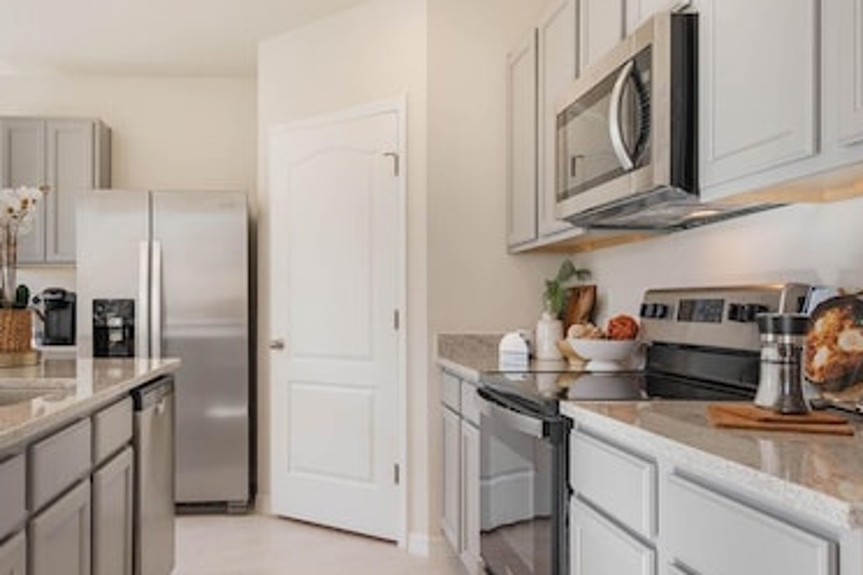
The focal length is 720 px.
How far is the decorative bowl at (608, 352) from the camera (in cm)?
247.7
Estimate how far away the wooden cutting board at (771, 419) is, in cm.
125.1
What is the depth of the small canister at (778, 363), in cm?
133.1
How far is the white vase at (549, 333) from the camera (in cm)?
293.1
